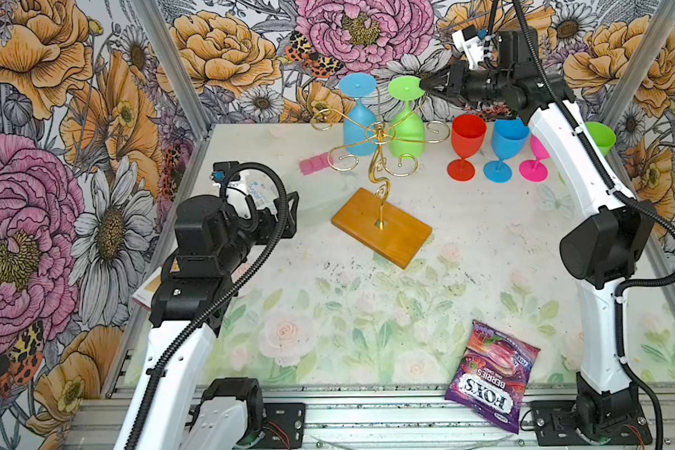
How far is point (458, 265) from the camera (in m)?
0.96
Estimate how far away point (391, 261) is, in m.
0.96
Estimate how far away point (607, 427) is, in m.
0.69
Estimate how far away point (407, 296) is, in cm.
91.5
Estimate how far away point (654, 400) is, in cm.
68.6
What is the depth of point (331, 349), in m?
0.85
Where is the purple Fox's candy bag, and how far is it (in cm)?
(489, 379), 78.6 cm
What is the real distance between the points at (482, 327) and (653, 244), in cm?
52.8
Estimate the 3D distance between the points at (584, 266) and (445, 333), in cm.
37.7
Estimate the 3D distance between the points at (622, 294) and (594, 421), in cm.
23.3
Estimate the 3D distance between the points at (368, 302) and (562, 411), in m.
0.41
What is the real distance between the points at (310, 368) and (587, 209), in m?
0.59
